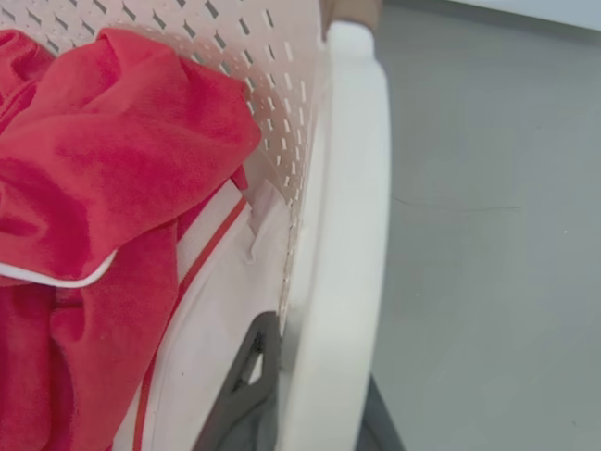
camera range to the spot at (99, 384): 13.8 cm.
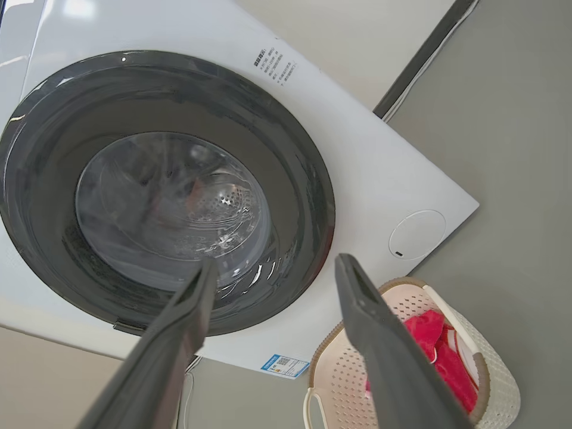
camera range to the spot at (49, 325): 108.0 cm.
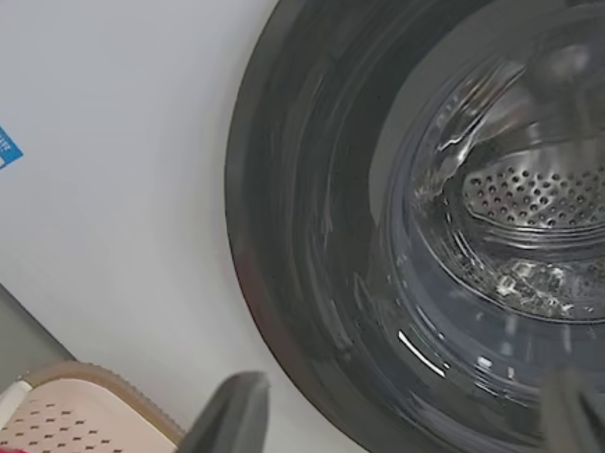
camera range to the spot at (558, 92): 41.3 cm.
